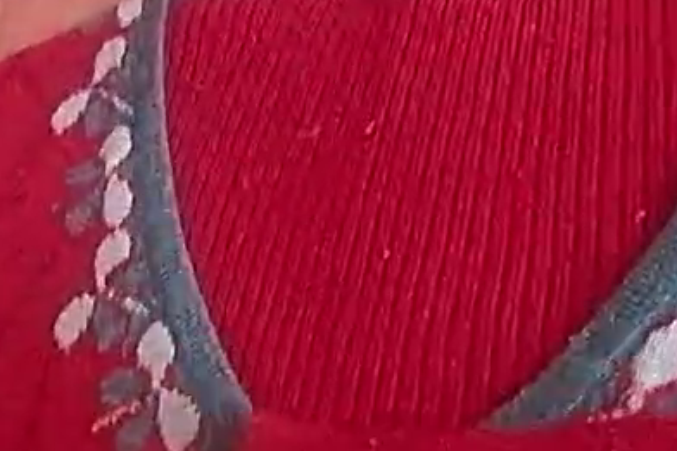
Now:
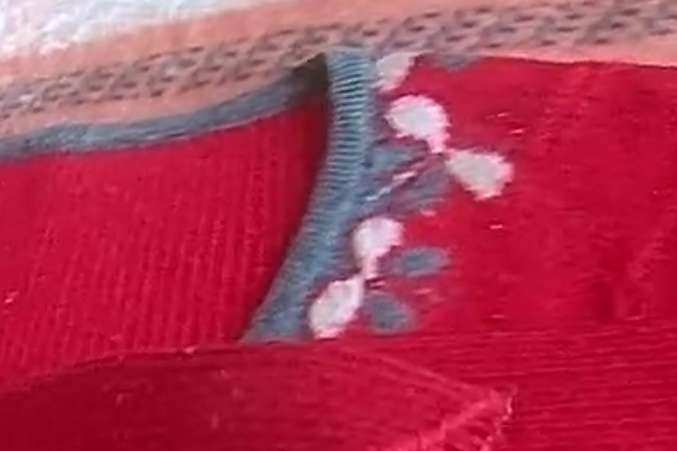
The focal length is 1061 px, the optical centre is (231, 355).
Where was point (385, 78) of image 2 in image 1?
out of view
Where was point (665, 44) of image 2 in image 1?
out of view
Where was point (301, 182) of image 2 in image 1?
out of view
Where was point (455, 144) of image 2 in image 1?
out of view
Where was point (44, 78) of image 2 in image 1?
out of view
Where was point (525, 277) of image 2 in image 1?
out of view
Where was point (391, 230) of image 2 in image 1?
out of view
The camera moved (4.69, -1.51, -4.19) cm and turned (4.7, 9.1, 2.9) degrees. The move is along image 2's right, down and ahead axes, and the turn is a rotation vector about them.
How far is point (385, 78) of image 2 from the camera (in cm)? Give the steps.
Match in image 1: out of view, so can't triangulate
Estimated depth ≈ 22.4 cm
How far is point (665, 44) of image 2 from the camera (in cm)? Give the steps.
Match in image 1: out of view, so can't triangulate
Estimated depth ≈ 20.9 cm
